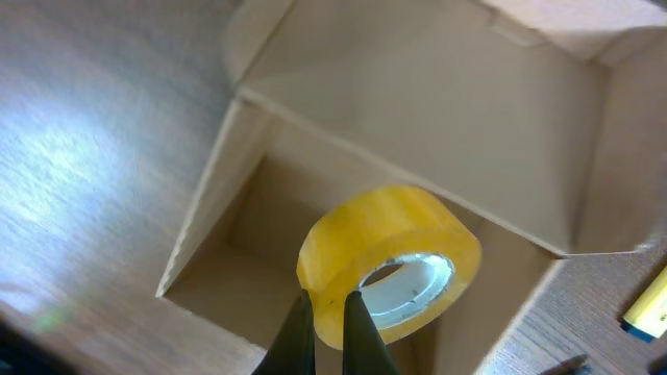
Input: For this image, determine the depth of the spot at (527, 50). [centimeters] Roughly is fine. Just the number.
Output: 21
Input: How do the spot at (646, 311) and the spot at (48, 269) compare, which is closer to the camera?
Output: spot at (646, 311)
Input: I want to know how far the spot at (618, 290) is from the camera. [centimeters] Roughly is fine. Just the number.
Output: 27
